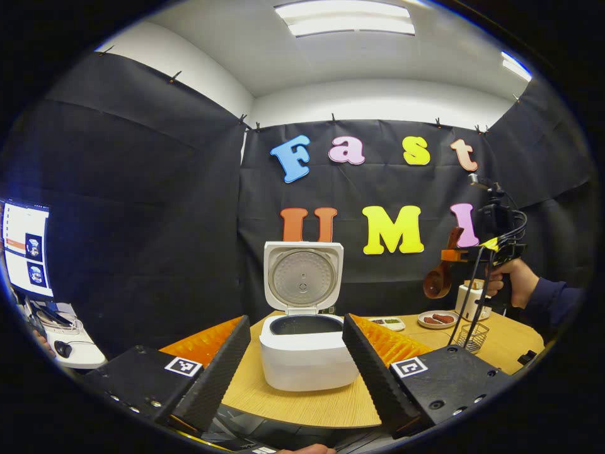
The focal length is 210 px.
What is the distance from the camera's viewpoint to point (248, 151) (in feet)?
4.08

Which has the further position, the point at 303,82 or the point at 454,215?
the point at 303,82

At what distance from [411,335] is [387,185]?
2.963ft

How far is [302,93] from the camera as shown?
183.3 centimetres

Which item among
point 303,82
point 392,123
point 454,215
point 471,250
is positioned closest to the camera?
point 471,250

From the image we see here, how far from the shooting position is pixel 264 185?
1.20 meters

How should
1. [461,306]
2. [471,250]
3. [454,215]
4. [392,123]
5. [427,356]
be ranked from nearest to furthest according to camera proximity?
[427,356], [471,250], [461,306], [454,215], [392,123]

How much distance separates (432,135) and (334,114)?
2.343 feet

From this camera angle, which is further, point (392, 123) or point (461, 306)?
point (392, 123)

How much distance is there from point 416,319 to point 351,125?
1.35 metres

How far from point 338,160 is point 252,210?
626mm

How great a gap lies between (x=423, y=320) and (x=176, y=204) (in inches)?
49.76

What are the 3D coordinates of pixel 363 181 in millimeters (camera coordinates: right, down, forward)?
(357, -304, 1105)

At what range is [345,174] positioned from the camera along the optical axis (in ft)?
3.73

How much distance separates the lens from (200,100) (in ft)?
2.62

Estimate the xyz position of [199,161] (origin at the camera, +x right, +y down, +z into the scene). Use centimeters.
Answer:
(-53.9, -39.2, 89.8)

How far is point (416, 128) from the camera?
1068 millimetres

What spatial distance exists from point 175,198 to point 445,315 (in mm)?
1374

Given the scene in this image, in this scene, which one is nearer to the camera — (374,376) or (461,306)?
(374,376)

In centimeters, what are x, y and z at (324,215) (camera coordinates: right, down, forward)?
(12.5, -7.4, 111.7)

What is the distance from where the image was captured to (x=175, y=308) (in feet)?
2.35

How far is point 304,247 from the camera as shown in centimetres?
55.2

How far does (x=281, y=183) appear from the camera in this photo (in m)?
1.21
